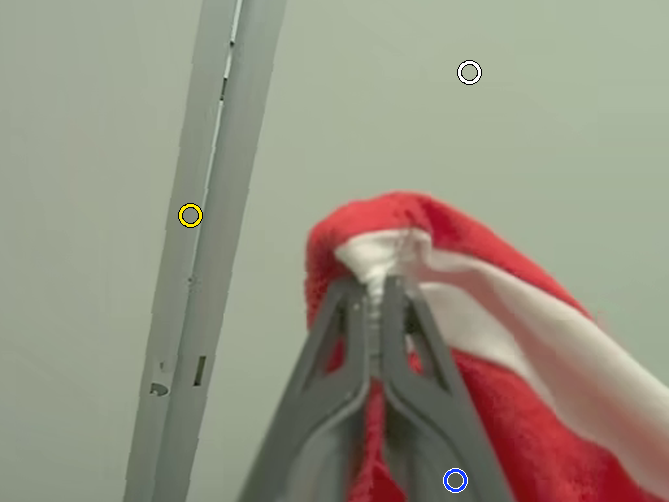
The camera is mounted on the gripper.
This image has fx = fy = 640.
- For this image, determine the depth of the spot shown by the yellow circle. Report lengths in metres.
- 0.606 m
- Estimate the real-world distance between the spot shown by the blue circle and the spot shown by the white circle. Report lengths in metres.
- 0.688 m
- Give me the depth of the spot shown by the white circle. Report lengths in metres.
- 0.704 m
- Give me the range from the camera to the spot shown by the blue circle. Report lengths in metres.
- 0.068 m
